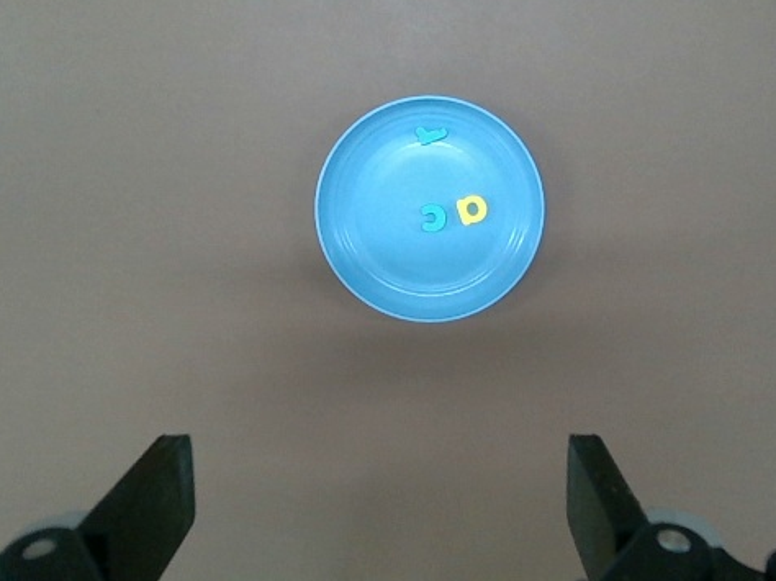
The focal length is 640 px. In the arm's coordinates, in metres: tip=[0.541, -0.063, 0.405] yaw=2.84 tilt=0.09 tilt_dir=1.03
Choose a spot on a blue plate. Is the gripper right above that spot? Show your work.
Blue plate: at (429, 197)
Going straight down, the gripper lands at: (420, 200)
Gap right in the picture ≈ 0.008 m
Gap up in the picture ≈ 0.002 m
Picture right, in the arm's axes = (cos(yaw), sin(yaw)) = (cos(2.84), sin(2.84)) = (-0.955, 0.297)
Picture up, in the arm's axes = (-sin(yaw), cos(yaw)) = (-0.297, -0.955)
Move = gap right × picture right + gap up × picture up = 0.008 × (-0.955, 0.297) + 0.002 × (-0.297, -0.955) = (-0.008, 0.000) m
Goal = tip + move = (0.541, -0.063) + (-0.008, 0.000) = (0.533, -0.063) m
Length of the move = √((-0.008)² + 0.000²) = 0.008 m
Lined up (within 0.02 m)? 0.008 < 0.02, so yes
